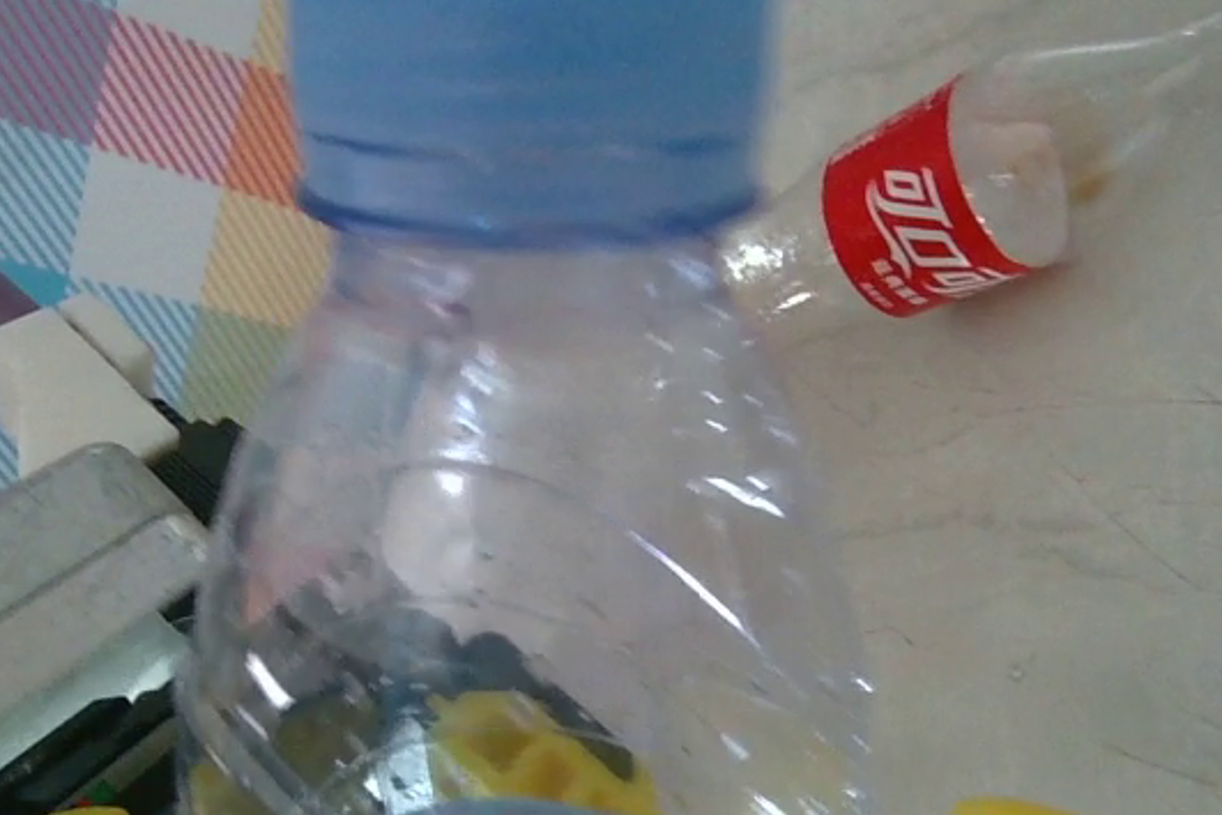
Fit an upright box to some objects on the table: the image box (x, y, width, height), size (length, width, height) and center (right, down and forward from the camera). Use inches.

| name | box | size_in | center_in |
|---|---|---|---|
| plastic bottle red label | [822, 83, 207, 235] | [2.0, 1.6, 2.5] | [4.2, -2.1, 11.9] |

